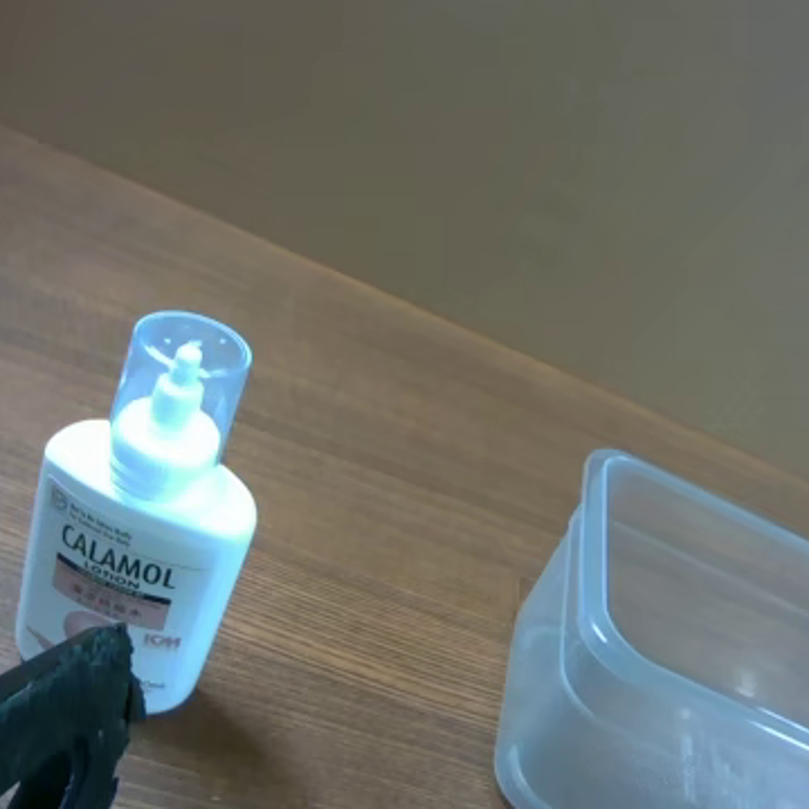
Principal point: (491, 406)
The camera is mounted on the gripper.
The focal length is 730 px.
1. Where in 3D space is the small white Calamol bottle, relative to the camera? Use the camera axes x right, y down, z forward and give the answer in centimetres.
(-9.2, 2.9, 19.3)
